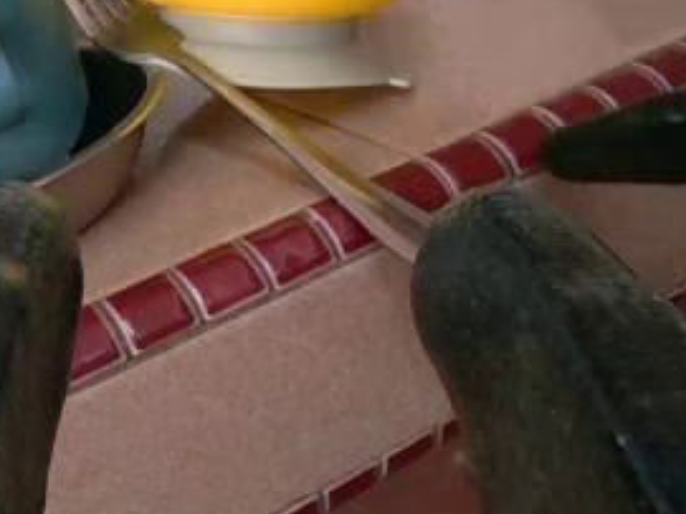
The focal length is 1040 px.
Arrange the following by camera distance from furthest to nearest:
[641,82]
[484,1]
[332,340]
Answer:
[484,1]
[641,82]
[332,340]

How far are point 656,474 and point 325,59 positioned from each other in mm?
249

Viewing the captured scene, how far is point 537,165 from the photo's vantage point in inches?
11.34

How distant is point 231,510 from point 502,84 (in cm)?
14.9

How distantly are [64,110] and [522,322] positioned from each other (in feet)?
0.754

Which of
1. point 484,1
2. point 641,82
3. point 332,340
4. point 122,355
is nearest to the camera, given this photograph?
point 122,355

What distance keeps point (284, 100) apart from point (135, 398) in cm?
11.6

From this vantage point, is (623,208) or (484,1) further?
(484,1)

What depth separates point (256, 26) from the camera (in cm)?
29.5

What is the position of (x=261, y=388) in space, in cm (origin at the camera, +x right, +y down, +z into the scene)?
(-2.1, 3.3, 26.1)

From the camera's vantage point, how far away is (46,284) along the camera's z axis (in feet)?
0.287

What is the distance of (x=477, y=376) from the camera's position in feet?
0.319

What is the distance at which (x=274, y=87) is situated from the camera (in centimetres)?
29.7

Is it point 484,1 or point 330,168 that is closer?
point 330,168

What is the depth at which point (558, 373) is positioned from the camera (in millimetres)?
78

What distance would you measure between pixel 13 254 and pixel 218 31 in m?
0.223

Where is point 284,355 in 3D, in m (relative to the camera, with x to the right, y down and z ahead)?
(-0.015, 0.024, 0.261)

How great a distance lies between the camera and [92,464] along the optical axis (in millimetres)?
240

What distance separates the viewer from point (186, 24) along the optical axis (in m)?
0.299

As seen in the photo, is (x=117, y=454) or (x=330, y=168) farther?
(x=330, y=168)

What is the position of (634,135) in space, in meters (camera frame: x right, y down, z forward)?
(0.069, -0.030, 0.259)

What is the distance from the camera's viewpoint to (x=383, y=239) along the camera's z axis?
0.860 feet
